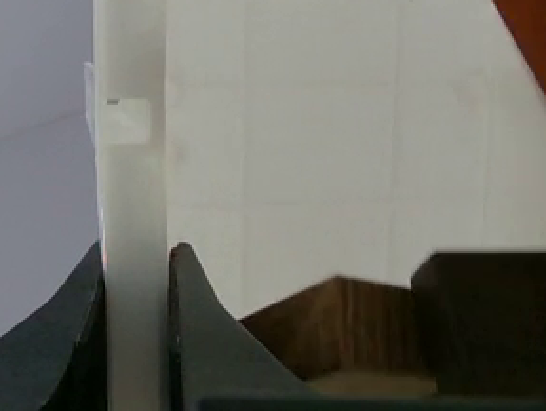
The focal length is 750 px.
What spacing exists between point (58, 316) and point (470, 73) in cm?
13.2

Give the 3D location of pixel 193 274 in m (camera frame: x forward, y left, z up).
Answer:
(0.119, 0.013, -0.011)

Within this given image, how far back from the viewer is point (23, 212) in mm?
788

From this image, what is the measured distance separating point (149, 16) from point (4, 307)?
700mm

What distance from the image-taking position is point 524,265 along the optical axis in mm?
148

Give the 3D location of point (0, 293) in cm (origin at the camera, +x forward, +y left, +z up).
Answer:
(75.6, 28.4, -9.3)

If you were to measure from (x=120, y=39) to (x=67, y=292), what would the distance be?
1.57 inches

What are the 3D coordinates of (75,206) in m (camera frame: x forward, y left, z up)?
(0.792, 0.215, -0.001)

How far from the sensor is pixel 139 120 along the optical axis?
116mm

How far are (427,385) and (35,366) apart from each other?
0.267 feet

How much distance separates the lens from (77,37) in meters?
0.712

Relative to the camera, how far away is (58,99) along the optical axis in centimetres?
79.3

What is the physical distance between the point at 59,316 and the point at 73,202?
2.364 feet

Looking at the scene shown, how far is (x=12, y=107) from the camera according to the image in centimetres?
77.9

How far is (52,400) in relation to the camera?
7.1 cm

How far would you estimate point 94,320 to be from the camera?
101 millimetres

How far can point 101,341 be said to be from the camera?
9.1 cm
